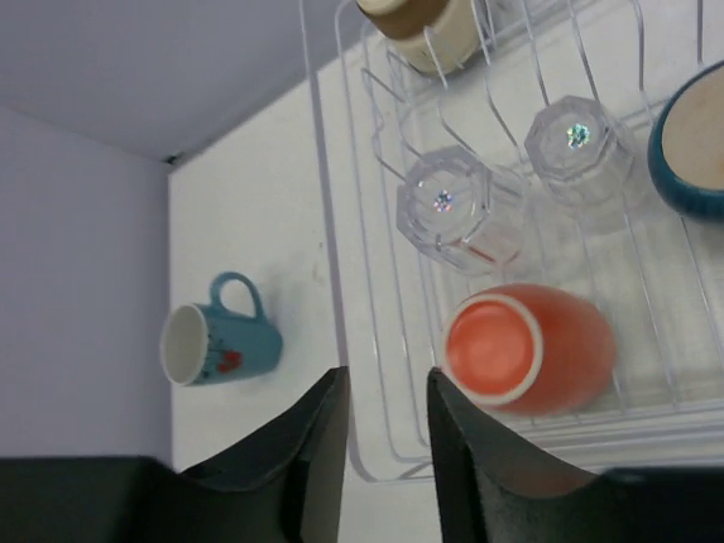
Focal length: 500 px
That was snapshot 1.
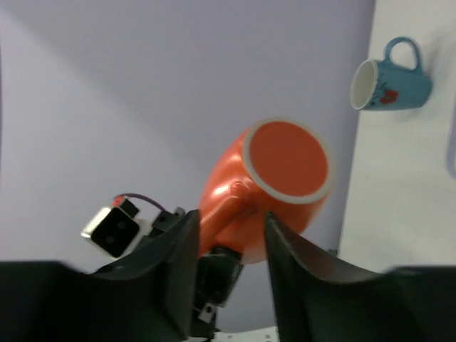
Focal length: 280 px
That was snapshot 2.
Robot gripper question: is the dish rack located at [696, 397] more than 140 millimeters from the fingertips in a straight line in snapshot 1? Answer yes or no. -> Yes
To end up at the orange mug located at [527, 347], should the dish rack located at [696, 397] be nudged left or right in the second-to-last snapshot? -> Left
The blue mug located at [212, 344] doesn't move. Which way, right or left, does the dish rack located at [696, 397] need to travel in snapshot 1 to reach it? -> Left
